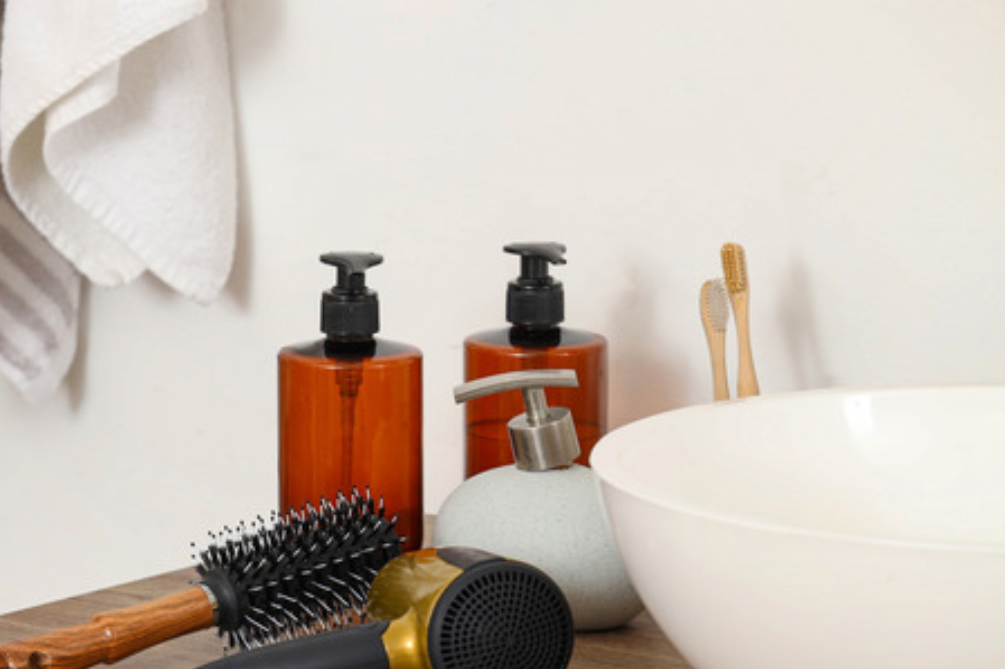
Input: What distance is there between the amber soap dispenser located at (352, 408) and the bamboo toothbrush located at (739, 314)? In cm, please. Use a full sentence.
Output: The amber soap dispenser located at (352, 408) and the bamboo toothbrush located at (739, 314) are 22.9 centimetres apart.
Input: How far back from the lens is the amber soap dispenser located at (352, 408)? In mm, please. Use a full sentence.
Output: From the viewpoint of this photo, the amber soap dispenser located at (352, 408) is 1482 millimetres away.
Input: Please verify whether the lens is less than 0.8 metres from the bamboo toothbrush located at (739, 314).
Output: Nope
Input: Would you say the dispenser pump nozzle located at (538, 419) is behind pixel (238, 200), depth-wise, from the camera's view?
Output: Nope
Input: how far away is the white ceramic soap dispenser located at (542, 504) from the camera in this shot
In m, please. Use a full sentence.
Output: The depth of the white ceramic soap dispenser located at (542, 504) is 1.409 metres.
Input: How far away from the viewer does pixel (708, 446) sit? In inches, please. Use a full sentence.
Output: Seen from the camera, pixel (708, 446) lies at a depth of 53.7 inches.
